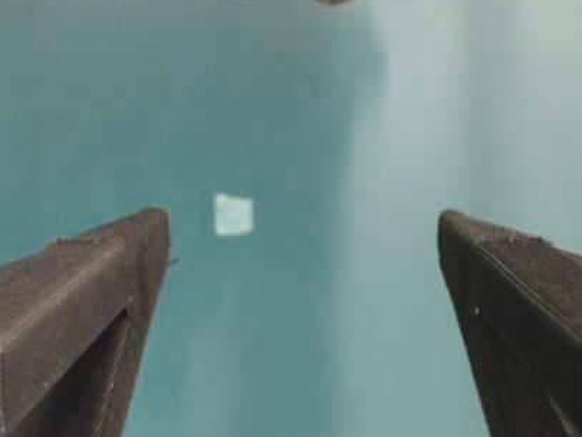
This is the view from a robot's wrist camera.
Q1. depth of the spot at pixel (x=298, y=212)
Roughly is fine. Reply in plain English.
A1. 278mm.

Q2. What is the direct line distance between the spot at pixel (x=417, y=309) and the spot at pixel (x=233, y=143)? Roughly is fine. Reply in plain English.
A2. approx 76mm

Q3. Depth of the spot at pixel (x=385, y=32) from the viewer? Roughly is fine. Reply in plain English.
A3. Roughly 300mm from the viewpoint.

